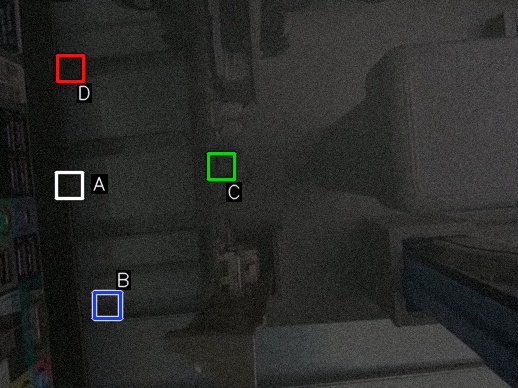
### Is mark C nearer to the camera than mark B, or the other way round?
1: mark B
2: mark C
2

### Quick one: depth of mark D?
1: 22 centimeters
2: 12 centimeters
1

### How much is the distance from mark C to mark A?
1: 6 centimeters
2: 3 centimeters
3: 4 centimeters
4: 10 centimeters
4

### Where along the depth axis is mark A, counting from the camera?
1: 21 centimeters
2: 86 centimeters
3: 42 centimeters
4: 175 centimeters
1

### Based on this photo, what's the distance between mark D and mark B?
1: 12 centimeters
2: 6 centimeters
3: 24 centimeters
1

